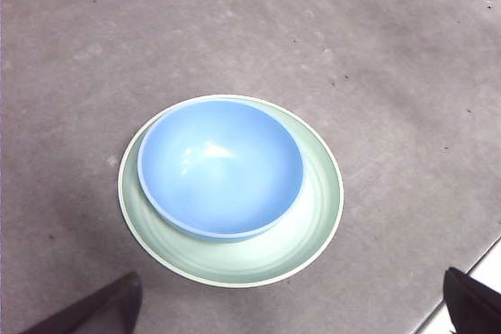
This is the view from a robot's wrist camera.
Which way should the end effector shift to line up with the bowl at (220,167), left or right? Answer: Left.
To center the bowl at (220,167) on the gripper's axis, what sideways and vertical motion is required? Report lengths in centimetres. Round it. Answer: Left by 7 cm, then down by 5 cm.
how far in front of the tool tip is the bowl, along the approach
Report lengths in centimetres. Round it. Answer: Roughly 27 cm.
